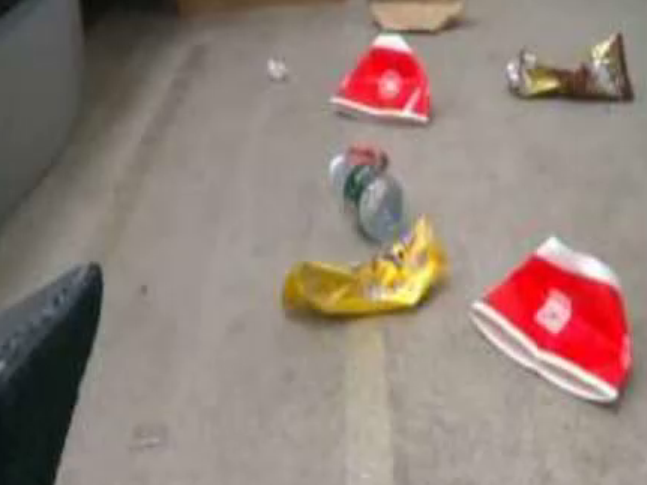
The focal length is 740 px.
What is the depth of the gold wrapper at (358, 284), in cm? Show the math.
Real size ~ 16.8 cm
Endpoints: (295, 309), (445, 252)
Size in the image = sqrt((445 - 295)**2 + (309 - 252)**2) = 160 px
Distance from the camera = focal length * real size / size in the image = 740 * 16.8 / 160 = 77.7 cm
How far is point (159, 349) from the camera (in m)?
0.763
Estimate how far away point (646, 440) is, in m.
0.612
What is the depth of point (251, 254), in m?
0.892
